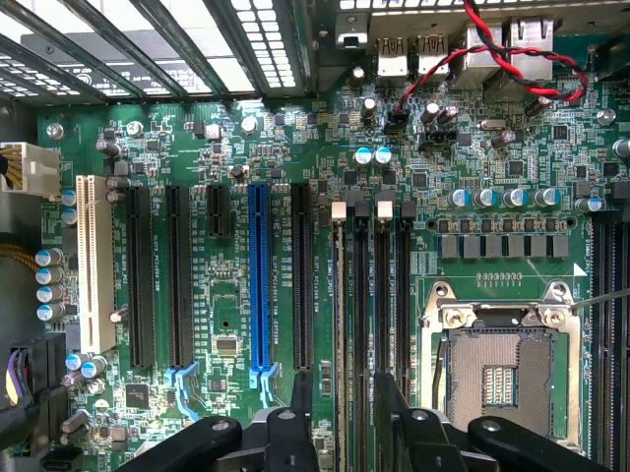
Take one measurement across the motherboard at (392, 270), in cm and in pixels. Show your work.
True size ≈ 26.7 cm
Edges: (63, 271), (608, 270)
Size in the image = √((608 − 63)² + (271 − 270)²) = 545 px
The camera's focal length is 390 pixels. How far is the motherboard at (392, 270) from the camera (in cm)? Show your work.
Depth = focal length × true size / size in the image = 390 × 26.7 / 545 = 19.1 cm
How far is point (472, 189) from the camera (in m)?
0.18
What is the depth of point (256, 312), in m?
0.18
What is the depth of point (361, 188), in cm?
18.8
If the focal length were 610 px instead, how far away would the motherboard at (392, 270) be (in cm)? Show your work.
Depth = focal length × true size / size in the image = 610 × 26.7 / 545 = 29.9 cm
